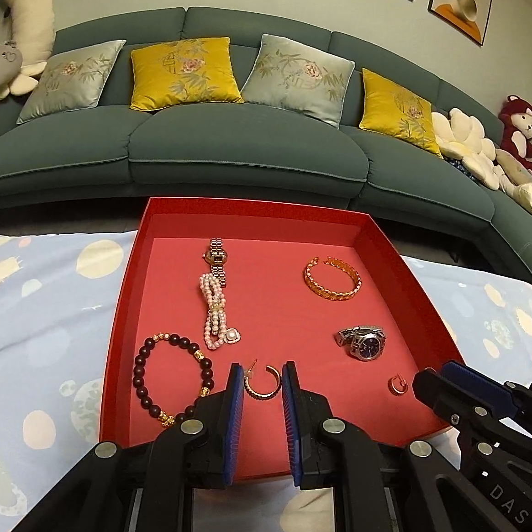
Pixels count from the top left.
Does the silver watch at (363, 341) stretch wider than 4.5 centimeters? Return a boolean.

False

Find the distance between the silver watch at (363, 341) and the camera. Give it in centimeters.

Close to 21 centimeters.

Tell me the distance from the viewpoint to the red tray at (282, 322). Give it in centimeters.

23 centimeters or so.

